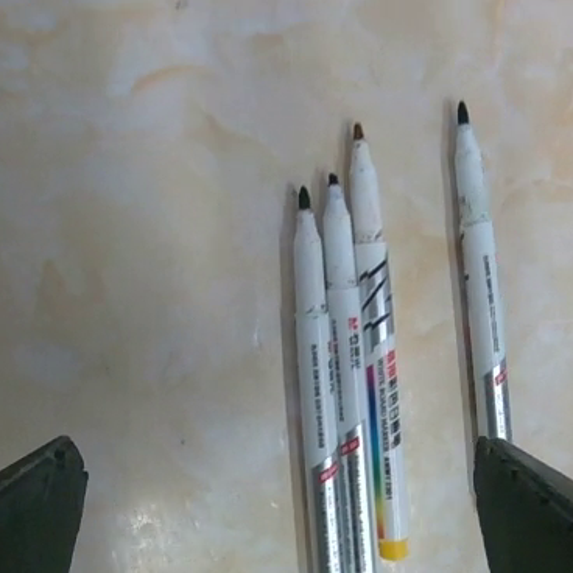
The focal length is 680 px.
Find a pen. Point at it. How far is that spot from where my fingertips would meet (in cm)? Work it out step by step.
Where the fingertips would meet: pixel (278, 455), depth ≈ 14.9 cm
Pen: pixel (371, 246), depth ≈ 19.4 cm
Forward = object depth − fingertip depth = 19.4 − 14.9 = 4.5 cm
Right of the fingertips ≈ 2.7 cm
Down from the fingertips ≈ -5.4 cm
Straight-line distance = √(forward² + right² + down²) = √(4.5² + 2.7² + (-5.4)²) = 7.5 cm
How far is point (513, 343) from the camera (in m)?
0.225
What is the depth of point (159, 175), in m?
0.182
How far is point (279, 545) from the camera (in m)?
0.209
